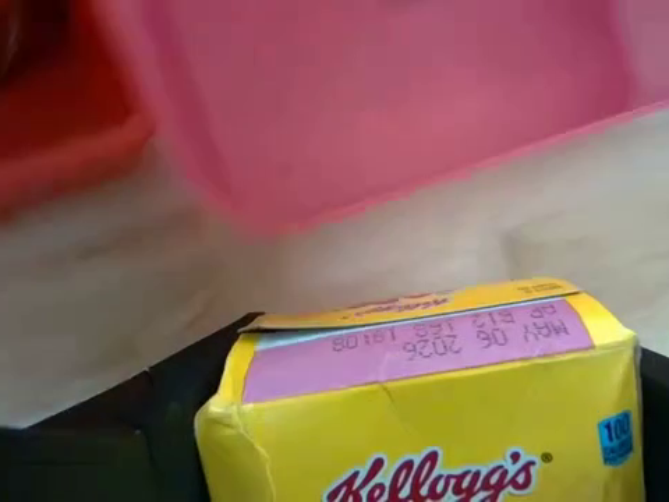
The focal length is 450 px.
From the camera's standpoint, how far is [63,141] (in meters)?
0.135

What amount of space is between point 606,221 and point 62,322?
0.618ft

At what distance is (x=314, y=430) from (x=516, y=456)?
0.030 metres

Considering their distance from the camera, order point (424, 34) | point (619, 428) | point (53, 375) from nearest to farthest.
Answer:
point (619, 428), point (53, 375), point (424, 34)

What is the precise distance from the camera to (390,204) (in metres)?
0.152

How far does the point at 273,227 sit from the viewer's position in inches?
5.71

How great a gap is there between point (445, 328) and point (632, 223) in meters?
0.139

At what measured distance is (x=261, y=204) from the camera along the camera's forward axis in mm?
145

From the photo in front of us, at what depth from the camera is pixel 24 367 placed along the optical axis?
132mm

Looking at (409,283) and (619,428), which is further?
(409,283)

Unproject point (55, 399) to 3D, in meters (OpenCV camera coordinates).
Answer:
(-0.079, 0.042, 0.132)

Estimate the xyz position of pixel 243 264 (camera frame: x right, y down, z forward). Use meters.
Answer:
(-0.028, 0.004, 0.143)

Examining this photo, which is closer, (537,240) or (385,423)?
(385,423)

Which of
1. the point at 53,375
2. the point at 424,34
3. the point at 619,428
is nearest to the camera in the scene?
the point at 619,428

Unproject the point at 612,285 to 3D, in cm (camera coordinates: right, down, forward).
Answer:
(10.7, 1.3, 16.5)

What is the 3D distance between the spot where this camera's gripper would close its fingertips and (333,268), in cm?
4.6

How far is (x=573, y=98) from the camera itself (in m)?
0.167

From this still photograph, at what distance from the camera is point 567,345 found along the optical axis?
0.212 ft

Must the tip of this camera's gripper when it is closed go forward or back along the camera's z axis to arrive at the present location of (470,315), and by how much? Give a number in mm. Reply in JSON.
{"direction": "back", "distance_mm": 34}

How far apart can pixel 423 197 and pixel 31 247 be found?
0.392 ft

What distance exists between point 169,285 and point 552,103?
5.90 inches

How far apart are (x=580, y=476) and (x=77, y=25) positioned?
0.167 m

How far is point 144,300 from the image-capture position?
138mm

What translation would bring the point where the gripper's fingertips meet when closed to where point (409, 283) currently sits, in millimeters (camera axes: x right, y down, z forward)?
(7, -9, 43)

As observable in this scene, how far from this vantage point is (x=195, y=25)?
145 mm

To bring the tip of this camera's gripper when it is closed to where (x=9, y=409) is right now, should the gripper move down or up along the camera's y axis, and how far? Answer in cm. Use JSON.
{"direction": "down", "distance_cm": 2.4}

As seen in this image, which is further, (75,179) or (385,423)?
(75,179)
